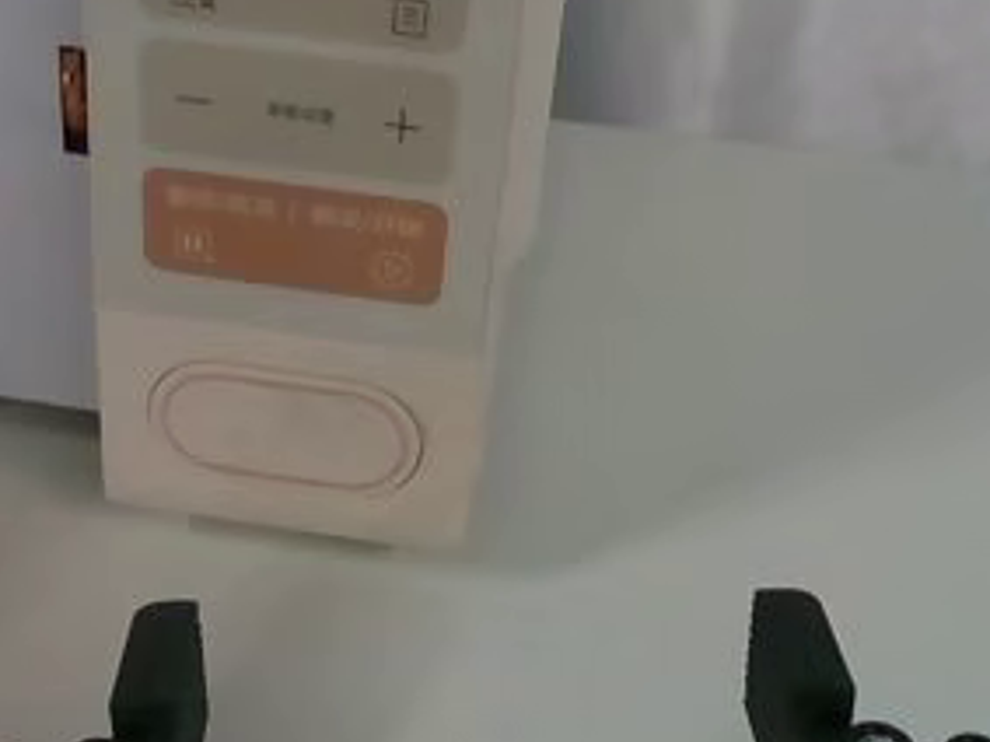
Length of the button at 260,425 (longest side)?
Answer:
About 5.6 centimeters.
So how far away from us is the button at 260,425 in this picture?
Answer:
Somewhere near 28.4 centimeters.
